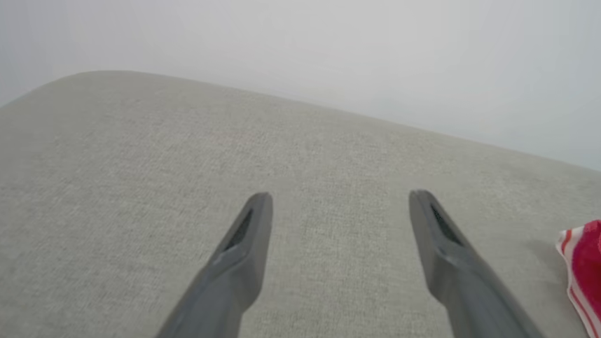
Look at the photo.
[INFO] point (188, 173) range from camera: 30 cm
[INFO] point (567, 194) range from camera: 35 cm
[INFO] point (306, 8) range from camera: 55 cm
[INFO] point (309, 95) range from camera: 63 cm
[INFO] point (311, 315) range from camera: 21 cm
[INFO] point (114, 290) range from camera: 21 cm
